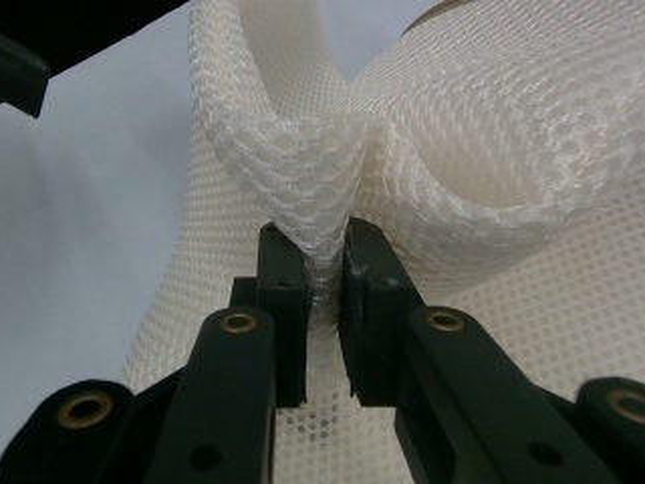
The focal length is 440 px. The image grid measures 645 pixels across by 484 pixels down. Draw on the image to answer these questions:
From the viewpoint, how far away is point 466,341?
6.9cm

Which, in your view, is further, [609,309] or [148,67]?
[148,67]

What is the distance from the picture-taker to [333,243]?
0.320 feet

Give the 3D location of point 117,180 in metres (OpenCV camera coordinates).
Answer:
(-0.122, -0.037, 0.252)

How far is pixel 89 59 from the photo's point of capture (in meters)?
0.342

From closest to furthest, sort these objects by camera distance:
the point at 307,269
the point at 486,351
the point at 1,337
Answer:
the point at 486,351
the point at 307,269
the point at 1,337

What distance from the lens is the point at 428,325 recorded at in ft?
0.239

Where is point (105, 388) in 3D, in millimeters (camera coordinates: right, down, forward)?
(-30, 20, 59)

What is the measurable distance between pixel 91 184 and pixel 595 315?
0.856 ft

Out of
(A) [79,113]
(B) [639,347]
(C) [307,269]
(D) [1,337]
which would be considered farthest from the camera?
(A) [79,113]

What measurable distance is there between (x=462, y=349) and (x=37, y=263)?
0.237m

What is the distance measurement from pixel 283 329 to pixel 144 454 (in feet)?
0.099

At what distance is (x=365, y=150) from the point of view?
10.2cm

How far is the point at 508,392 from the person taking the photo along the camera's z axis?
59mm

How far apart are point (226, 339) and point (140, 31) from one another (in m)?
0.373

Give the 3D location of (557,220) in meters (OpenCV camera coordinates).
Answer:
(0.053, -0.005, 0.104)

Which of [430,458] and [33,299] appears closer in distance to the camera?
[430,458]

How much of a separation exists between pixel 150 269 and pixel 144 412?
0.162 meters

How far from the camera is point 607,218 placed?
178mm

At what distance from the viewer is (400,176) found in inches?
4.14

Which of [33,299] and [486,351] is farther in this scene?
[33,299]

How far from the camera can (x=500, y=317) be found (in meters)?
0.166

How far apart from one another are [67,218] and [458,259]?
221 mm
